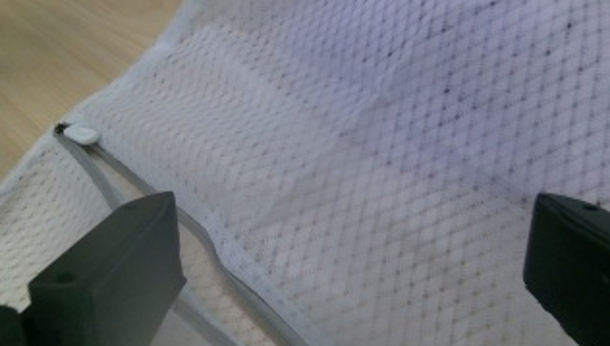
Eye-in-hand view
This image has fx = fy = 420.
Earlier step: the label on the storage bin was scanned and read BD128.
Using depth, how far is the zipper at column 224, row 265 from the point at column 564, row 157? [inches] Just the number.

5.8

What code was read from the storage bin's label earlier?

The storage bin's label read BD128.

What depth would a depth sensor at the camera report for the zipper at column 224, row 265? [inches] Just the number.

7.0

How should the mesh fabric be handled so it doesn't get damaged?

Grip it gently and avoid pulling hard, so the mesh doesn't snag or tear.

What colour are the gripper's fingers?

Black or very dark grey.

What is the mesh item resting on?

It appears to be lying on a light wood-coloured surface.

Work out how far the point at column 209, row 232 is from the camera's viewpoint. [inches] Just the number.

7.4

